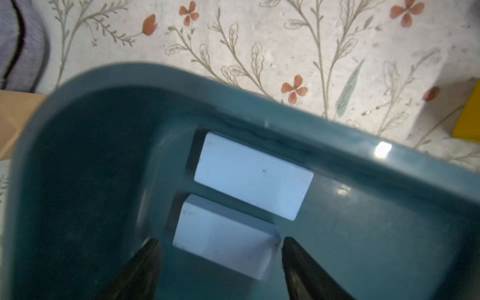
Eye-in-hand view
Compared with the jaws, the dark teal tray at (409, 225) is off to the right.
